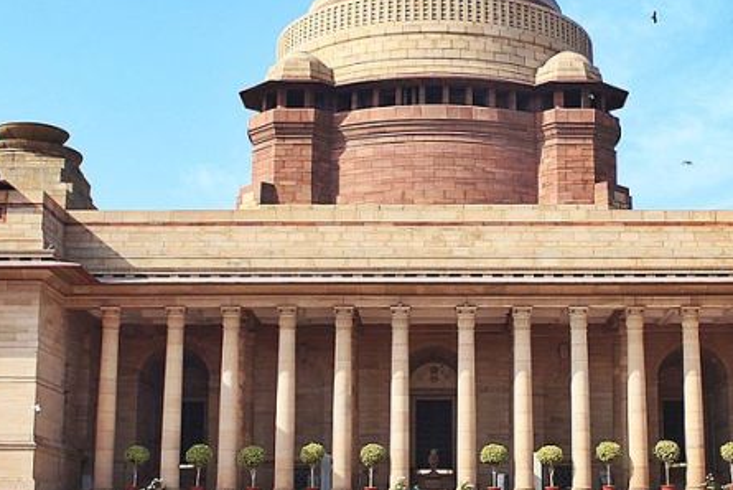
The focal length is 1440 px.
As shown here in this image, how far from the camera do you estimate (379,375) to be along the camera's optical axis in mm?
51378

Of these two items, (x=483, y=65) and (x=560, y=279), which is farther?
(x=483, y=65)

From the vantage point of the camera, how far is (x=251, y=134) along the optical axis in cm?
6233

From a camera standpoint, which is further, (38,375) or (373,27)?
(373,27)

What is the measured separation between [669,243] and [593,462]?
26.0 feet

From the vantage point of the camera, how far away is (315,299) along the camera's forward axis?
154 feet

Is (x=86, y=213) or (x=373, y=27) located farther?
(x=373, y=27)

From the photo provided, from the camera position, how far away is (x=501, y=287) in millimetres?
46084

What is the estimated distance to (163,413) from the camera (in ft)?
156

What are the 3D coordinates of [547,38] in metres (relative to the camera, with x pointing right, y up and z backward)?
(8.15, 9.27, -64.38)

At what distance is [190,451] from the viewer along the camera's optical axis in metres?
46.0

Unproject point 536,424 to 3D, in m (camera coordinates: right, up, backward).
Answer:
(6.00, -6.34, -50.87)

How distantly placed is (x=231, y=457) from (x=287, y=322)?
4.62 m

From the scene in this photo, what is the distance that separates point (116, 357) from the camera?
47222 mm

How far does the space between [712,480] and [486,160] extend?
63.4 feet

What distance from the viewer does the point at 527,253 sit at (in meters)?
46.9

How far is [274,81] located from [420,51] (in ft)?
20.9

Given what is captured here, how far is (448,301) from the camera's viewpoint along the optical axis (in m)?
46.7

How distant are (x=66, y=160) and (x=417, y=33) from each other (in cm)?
1585

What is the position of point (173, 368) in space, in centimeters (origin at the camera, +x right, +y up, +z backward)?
(-614, -394, -4682)

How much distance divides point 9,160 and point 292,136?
1153 cm
